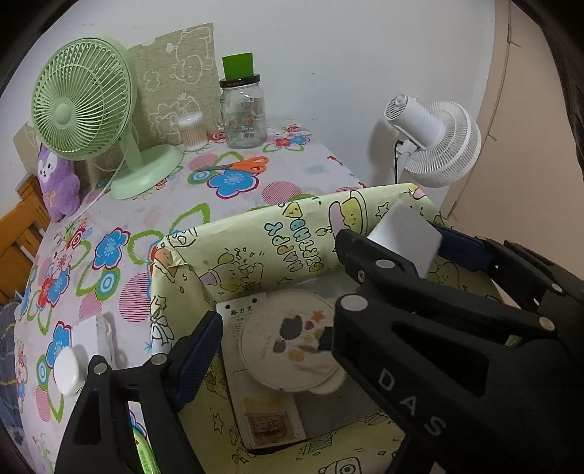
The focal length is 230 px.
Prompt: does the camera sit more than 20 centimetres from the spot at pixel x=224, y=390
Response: no

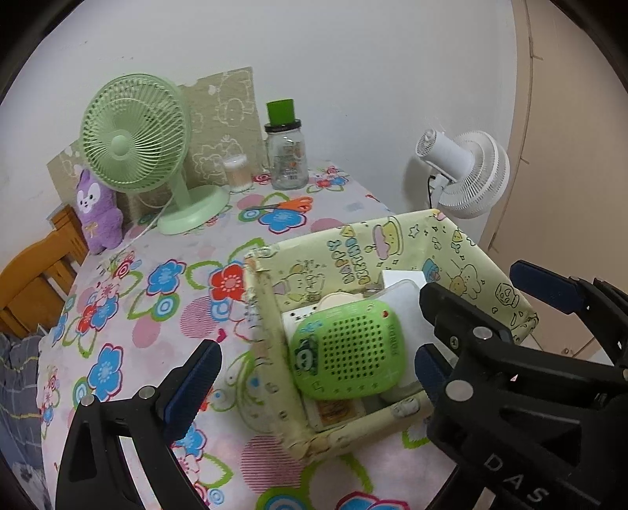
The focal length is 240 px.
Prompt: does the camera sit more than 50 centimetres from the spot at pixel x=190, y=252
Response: no

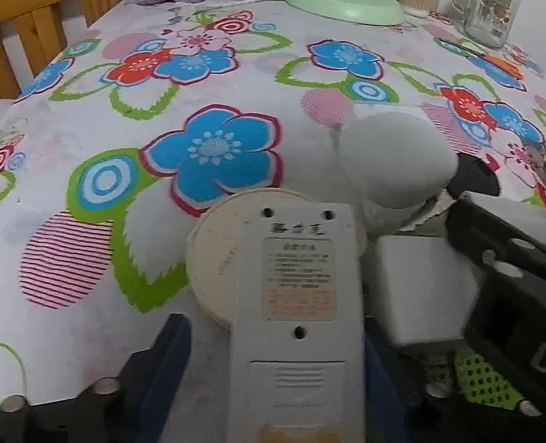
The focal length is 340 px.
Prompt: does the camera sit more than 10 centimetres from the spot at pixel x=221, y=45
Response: yes

